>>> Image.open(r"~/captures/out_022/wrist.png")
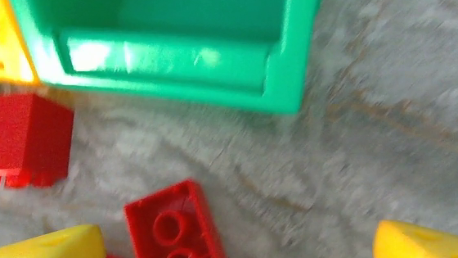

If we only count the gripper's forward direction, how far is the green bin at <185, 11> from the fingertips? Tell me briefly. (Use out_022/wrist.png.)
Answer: Something like 123 mm.
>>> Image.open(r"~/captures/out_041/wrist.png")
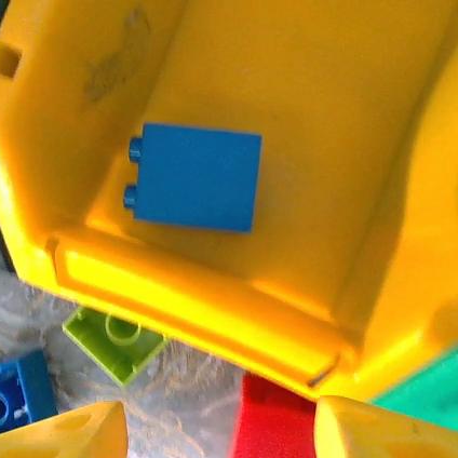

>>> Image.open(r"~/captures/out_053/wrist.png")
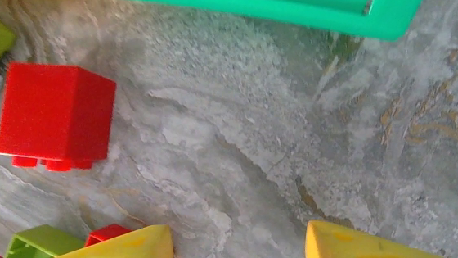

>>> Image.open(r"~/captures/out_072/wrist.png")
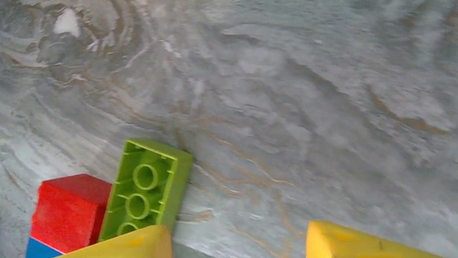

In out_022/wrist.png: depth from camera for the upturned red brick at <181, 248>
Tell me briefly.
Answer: Looks like 132 mm.
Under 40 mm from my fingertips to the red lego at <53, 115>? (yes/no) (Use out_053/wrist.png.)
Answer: no
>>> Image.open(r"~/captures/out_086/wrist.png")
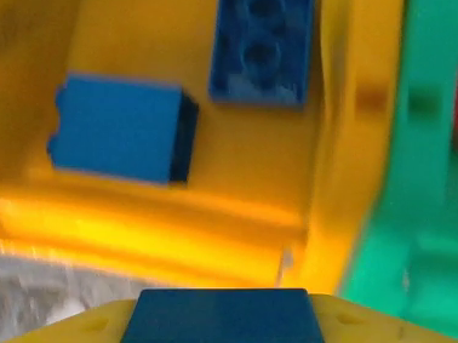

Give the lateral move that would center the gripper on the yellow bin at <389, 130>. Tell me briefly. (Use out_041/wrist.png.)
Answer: Something like 65 mm right.
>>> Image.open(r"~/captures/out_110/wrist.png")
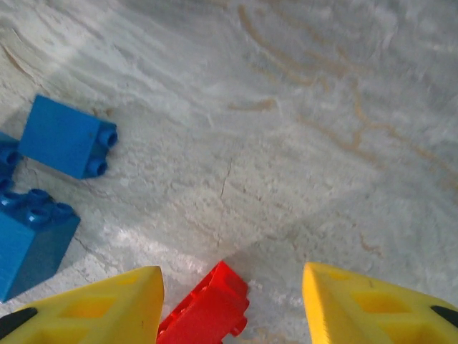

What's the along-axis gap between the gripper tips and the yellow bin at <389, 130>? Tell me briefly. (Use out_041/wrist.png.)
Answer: 96 mm forward.
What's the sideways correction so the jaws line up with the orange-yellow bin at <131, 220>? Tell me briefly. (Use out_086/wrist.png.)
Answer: Roughly 25 mm left.
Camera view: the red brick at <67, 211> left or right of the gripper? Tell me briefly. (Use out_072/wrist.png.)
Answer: Hmm, left.
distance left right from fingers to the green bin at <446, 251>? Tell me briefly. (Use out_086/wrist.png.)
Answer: Maybe 60 mm right.
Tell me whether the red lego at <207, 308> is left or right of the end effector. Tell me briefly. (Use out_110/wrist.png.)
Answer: Left, I think.
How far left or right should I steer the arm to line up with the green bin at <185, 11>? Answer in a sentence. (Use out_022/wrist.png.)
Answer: I'd say 29 mm left.
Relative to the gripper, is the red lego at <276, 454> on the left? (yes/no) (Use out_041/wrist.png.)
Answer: no
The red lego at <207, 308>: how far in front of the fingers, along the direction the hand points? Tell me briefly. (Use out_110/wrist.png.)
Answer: Approx. 14 mm.
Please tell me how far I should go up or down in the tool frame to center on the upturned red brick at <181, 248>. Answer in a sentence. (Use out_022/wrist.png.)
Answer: That's 34 mm down, gripper frame.
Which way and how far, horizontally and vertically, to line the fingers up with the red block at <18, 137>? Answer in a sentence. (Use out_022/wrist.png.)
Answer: Slide 100 mm left and 2 mm up.
